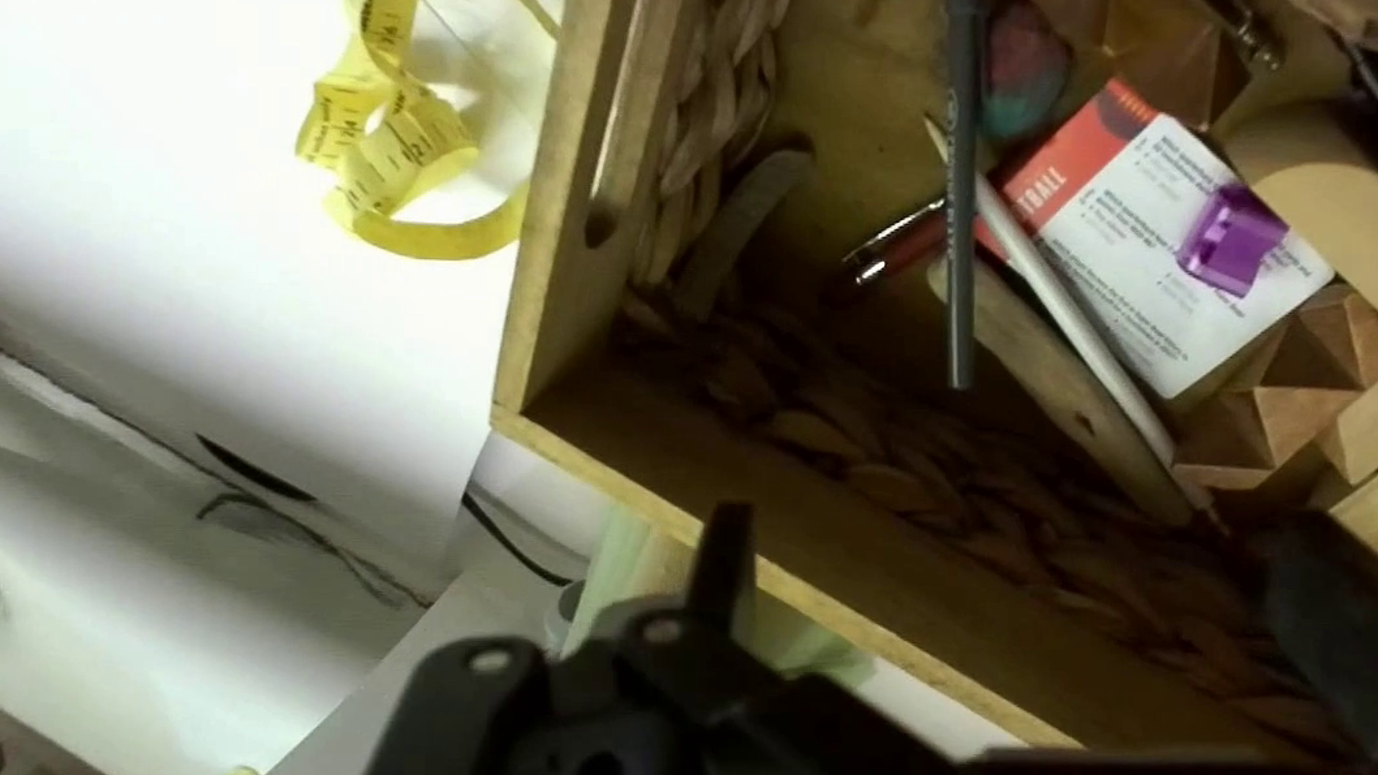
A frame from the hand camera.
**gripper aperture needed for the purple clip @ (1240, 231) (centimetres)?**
2.1 centimetres

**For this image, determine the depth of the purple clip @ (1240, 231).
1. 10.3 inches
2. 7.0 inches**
1

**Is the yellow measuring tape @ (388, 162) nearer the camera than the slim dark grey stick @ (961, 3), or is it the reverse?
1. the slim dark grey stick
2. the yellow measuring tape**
1

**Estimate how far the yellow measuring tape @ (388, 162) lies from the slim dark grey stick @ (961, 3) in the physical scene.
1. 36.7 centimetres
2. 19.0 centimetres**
2

